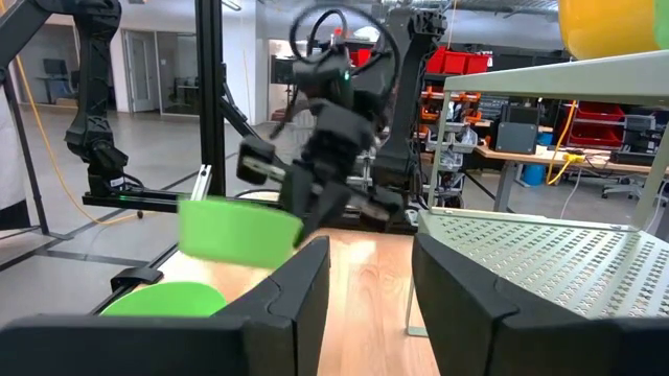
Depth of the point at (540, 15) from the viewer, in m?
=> 4.51
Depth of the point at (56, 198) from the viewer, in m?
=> 3.06
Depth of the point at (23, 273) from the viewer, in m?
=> 1.98
